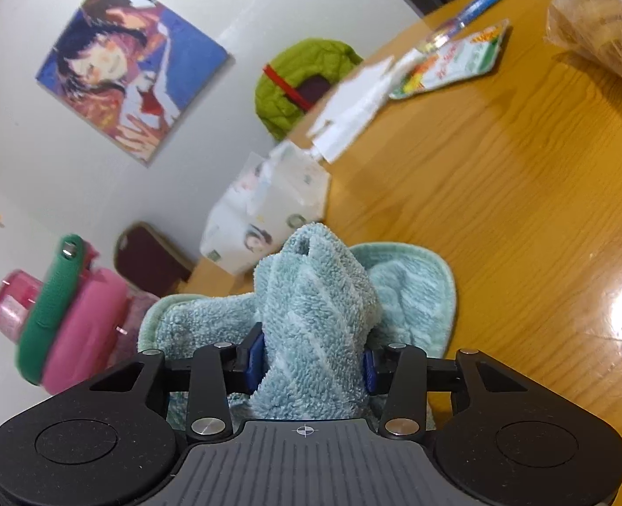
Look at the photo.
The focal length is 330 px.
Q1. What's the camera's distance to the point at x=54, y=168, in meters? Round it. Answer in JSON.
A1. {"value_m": 1.36}

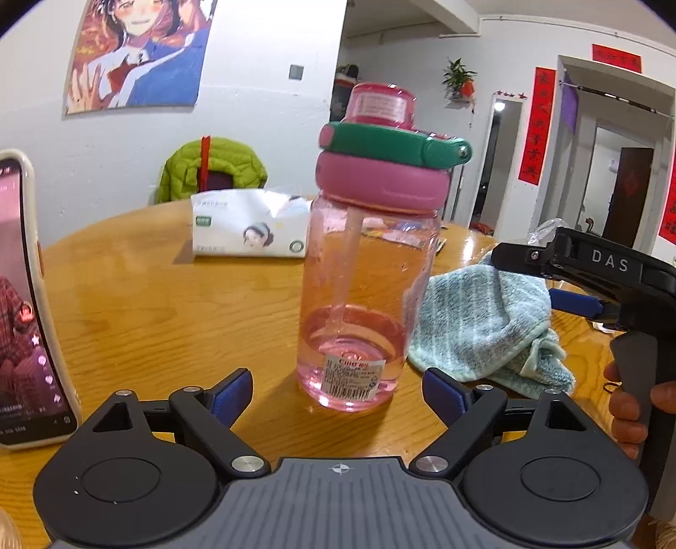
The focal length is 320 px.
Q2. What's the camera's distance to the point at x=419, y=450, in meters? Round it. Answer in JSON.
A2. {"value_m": 0.17}

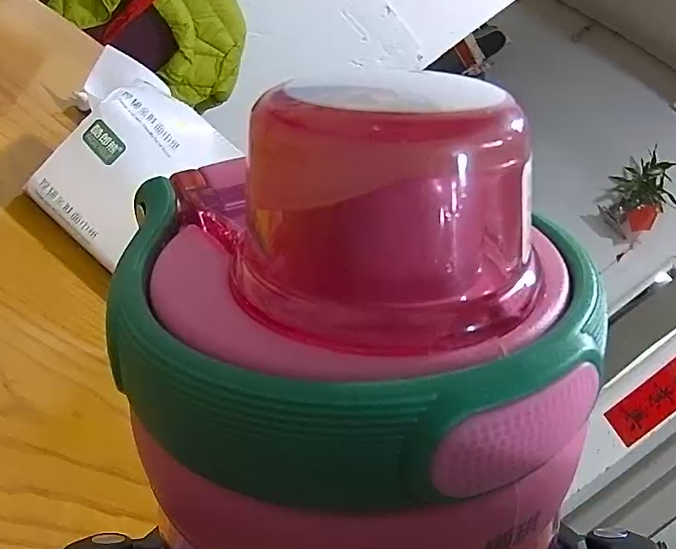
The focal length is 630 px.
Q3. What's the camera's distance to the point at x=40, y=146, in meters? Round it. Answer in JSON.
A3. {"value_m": 0.33}

